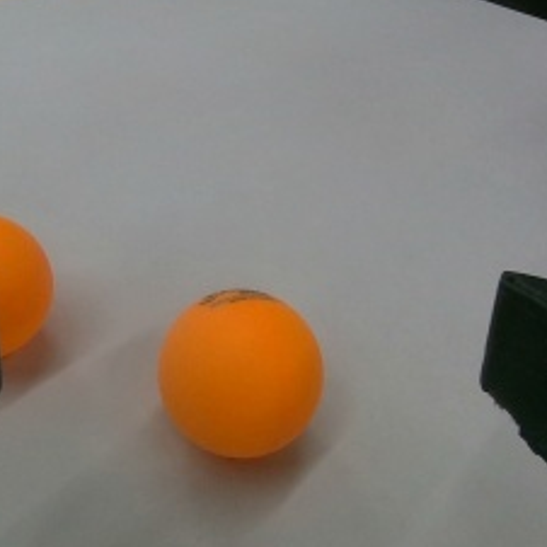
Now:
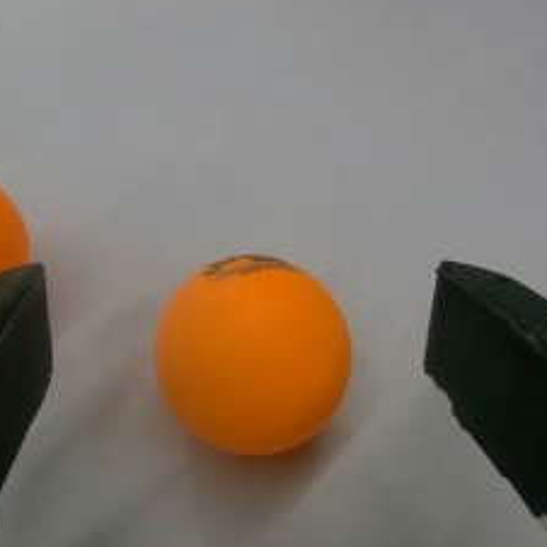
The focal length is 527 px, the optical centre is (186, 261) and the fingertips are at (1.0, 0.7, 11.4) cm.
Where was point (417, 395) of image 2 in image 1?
[387, 415]
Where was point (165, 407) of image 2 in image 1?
[166, 418]
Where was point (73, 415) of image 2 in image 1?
[83, 427]
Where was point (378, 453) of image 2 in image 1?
[353, 464]
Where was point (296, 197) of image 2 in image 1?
[284, 245]
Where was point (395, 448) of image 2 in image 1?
[368, 460]
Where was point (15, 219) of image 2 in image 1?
[42, 259]
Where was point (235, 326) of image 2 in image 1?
[225, 344]
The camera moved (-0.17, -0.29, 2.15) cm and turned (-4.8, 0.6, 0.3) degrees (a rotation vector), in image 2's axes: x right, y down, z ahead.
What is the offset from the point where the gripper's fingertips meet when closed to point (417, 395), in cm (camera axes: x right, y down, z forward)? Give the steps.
Match in image 1: (387, 415)
Lens distortion: small
Corrected for the turn = (387, 415) rotated by (4.8, -0.6, -0.3) degrees = (377, 367)
Shift in x = 377 − 417 = -40 px
Pixels from centre = 377 − 186 = 191 px
Depth = (focal length × move right − pixels from centre × move ahead) ÷ shift = (527 × (-0.17) − 191 × 2.15) ÷ (-40) = (-89.59 − 410.65) ÷ (-40) = -500.24 ÷ (-40) = 12.5 cm
Right of the camera = (x − centre x) × depth ÷ focal length = (417 − 186) × 12.5 ÷ 527 = 5.5 cm
Down from the camera = (y − centre y) × depth ÷ focal length = (395 − 261) × 12.5 ÷ 527 = 3.2 cm
Offset = (right, down, depth) − fingertips = (5.5, 3.2, 12.5) − (1.0, 0.7, 11.4) = (4.5, 2.5, 1.1) cm
Between the fingers? no
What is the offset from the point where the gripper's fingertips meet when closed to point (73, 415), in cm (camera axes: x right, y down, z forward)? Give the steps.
Match in image 1: (83, 427)
Lens distortion: small
Corrected for the turn = (83, 427) rotated by (4.8, -0.6, -0.3) degrees = (80, 380)
Shift in y = 380 − 415 = -35 px
Pixels from centre = 380 − 261 = 119 px
Depth = (focal length × move down − pixels from centre × move ahead) ÷ shift = (527 × (-0.29) − 119 × 2.15) ÷ (-35) = (-152.83 − 255.85) ÷ (-35) = -408.68 ÷ (-35) = 11.7 cm
Right of the camera = (x − centre x) × depth ÷ focal length = (73 − 186) × 11.7 ÷ 527 = -2.5 cm
Down from the camera = (y − centre y) × depth ÷ focal length = (415 − 261) × 11.7 ÷ 527 = 3.4 cm
Offset = (right, down, depth) − fingertips = (-2.5, 3.4, 11.7) − (1.0, 0.7, 11.4) = (-3.5, 2.7, 0.3) cm
Between the fingers? no
